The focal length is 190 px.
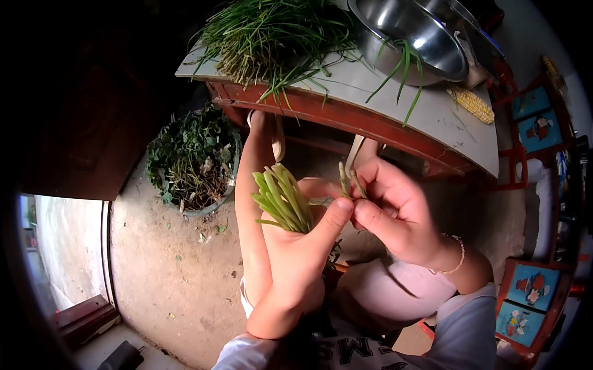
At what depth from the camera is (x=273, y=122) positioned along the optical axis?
52.6cm

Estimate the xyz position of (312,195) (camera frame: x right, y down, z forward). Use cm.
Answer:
(0.1, 0.3, 14.4)

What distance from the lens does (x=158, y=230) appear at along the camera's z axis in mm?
763

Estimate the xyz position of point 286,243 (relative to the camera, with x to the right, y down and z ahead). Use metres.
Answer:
(-0.020, 0.042, 0.147)

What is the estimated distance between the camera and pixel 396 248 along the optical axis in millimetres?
129

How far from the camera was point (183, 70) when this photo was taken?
10.15 inches

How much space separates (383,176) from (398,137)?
316 mm

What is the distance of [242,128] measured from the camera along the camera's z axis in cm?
54.9

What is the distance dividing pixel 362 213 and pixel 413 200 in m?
0.04

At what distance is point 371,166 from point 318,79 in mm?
217

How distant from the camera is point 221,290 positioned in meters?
0.77

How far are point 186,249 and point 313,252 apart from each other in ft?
2.96

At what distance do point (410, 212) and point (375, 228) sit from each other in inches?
1.27

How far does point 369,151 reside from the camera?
1.714 ft

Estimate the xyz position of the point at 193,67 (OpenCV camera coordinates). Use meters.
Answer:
(-0.233, -0.245, 0.261)

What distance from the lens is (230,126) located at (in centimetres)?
53.6

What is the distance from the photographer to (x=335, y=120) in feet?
1.34
